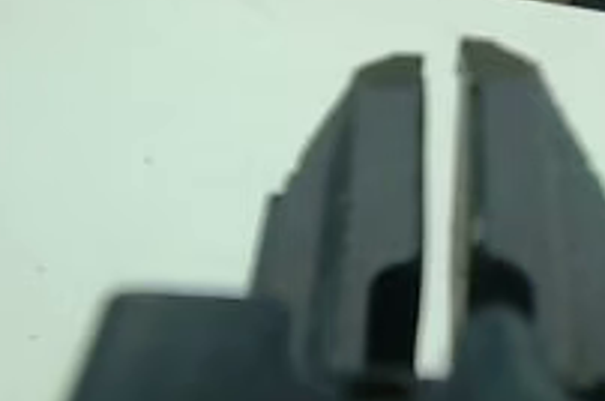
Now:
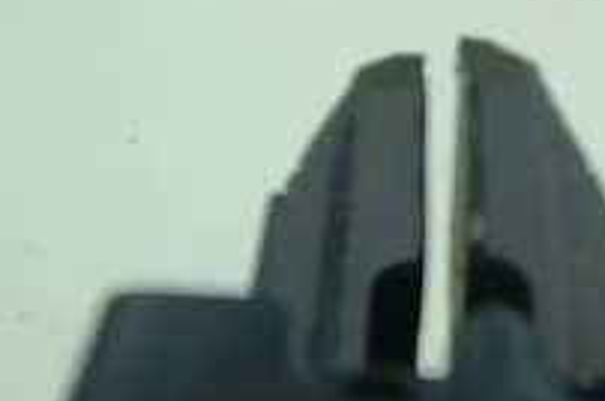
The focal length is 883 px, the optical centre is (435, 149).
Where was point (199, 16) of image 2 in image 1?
[214, 35]
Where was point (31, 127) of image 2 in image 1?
[43, 143]
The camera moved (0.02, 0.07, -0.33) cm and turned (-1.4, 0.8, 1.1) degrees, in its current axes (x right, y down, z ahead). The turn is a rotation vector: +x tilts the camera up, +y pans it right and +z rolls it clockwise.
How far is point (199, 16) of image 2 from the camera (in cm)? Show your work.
Same point in image 1: (214, 35)
Lens distortion: small
Without the rotation = (214, 35) rotated by (1.4, -0.8, -1.1) degrees = (198, 17)
Parallax in x = 198 − 199 = -1 px, too small to triangulate
Estimated depth ≈ 44.4 cm
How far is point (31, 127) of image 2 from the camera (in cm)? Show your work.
Same point in image 1: (43, 143)
Lens distortion: small
Without the rotation = (43, 143) rotated by (1.4, -0.8, -1.1) degrees = (28, 129)
Parallax in x = 28 − 31 = -3 px, too small to triangulate
Estimated depth ≈ 31.6 cm
